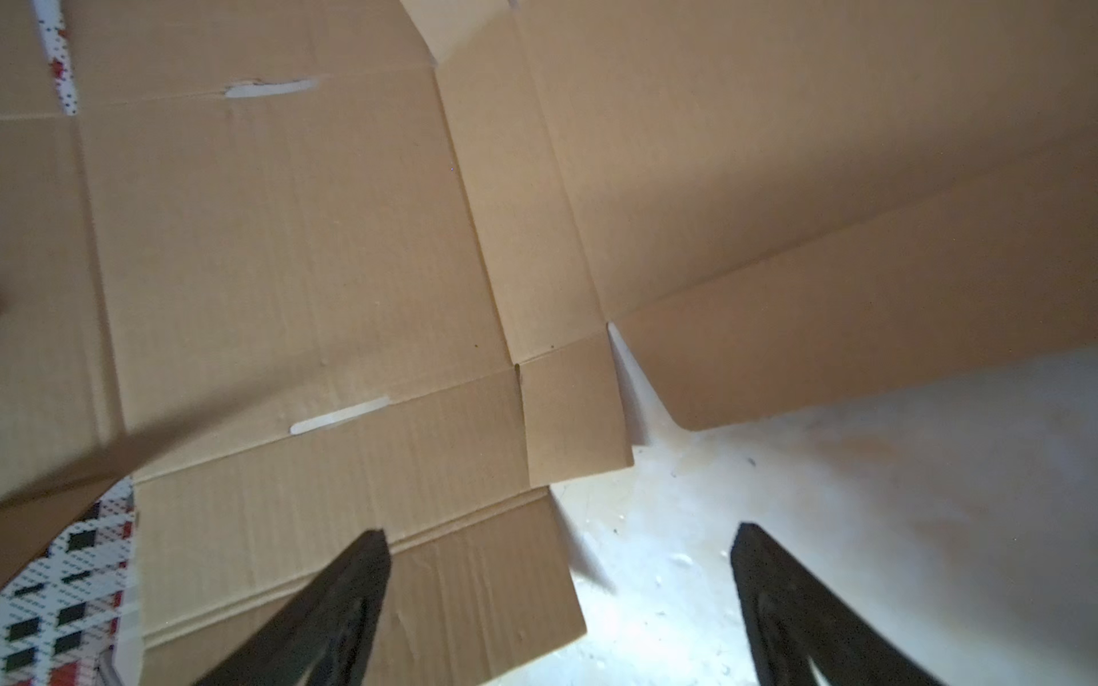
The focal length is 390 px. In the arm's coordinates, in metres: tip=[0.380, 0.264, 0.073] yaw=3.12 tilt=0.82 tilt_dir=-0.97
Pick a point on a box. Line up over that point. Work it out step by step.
Box: at (345, 215)
Where the gripper would land: (637, 502)
Error right in the picture ≈ -0.113 m
Error up in the picture ≈ 0.114 m
Picture right, in the arm's axes = (cos(yaw), sin(yaw)) = (cos(3.12), sin(3.12)) = (-1.000, 0.022)
Picture up, in the arm's axes = (-sin(yaw), cos(yaw)) = (-0.022, -1.000)
Move = error right * picture right + error up * picture up = -0.113 * (-1.000, 0.022) + 0.114 * (-0.022, -1.000) = (0.110, -0.116) m
Goal = tip + move = (0.380, 0.264) + (0.110, -0.116) = (0.490, 0.148) m
Length of the move = sqrt(0.110^2 + (-0.116)^2) = 0.160 m
Lined up to begin with (within 0.02 m)? 0.160 >= 0.02, so no
